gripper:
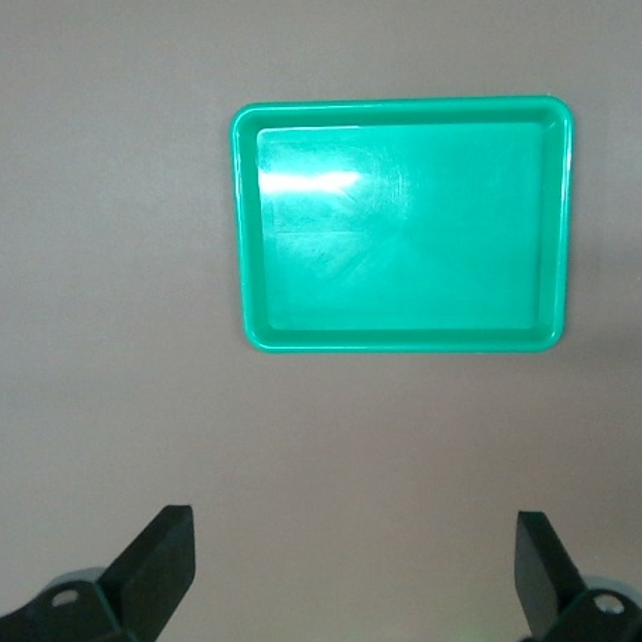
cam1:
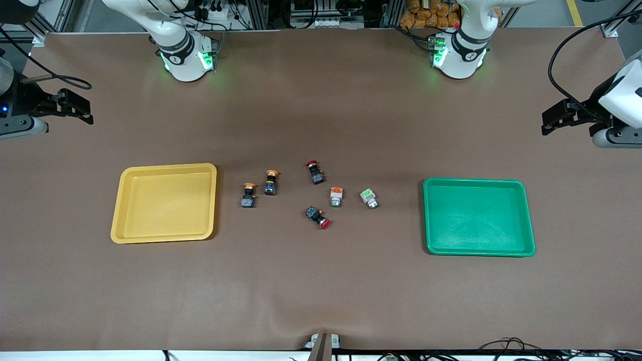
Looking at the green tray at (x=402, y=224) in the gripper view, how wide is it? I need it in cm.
Probably around 33.9 centimeters.
